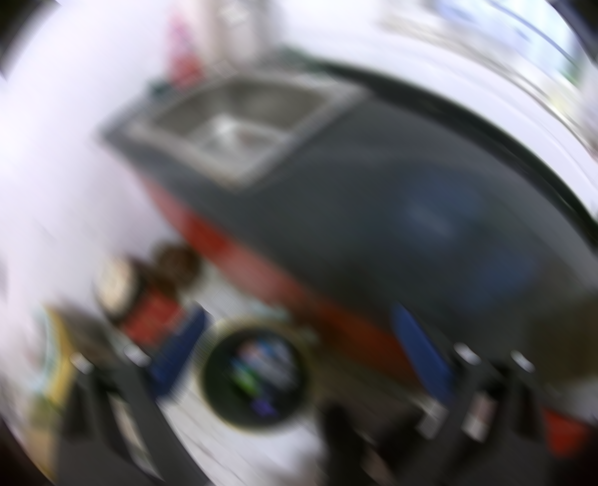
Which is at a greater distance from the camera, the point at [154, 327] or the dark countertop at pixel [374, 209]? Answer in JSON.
{"value": "point at [154, 327]"}
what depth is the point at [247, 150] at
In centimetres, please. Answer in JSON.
{"value_cm": 59.9}
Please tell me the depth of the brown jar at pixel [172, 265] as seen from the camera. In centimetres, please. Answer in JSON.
{"value_cm": 84.8}
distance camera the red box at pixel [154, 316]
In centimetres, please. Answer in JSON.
{"value_cm": 76.8}
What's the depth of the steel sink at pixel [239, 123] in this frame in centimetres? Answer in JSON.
{"value_cm": 63.0}
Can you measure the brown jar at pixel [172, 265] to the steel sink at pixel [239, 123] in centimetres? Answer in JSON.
{"value_cm": 61.8}
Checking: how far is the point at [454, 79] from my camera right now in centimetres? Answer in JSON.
{"value_cm": 32.8}
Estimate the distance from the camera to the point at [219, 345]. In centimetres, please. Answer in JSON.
{"value_cm": 45.3}
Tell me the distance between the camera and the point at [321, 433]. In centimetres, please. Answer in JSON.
{"value_cm": 63.1}
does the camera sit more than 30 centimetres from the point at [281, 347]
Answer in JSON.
{"value": true}
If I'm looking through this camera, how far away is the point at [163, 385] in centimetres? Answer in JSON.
{"value_cm": 6.1}
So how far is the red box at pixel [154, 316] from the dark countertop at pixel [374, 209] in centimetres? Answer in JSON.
{"value_cm": 91.7}
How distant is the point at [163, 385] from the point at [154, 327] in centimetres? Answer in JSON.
{"value_cm": 96.8}
